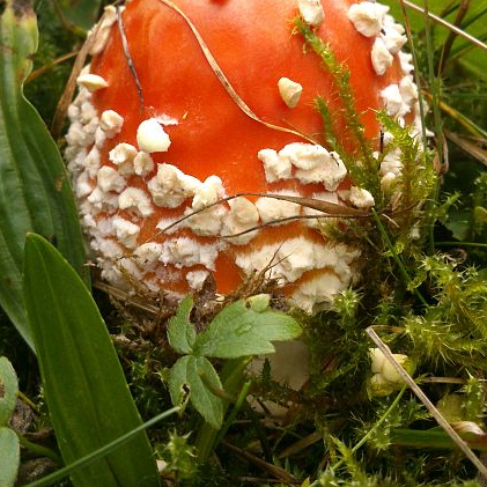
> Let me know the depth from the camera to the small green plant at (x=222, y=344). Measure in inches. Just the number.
7.2
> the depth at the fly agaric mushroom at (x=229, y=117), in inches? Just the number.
8.4
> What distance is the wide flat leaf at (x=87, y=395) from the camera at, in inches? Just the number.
7.3
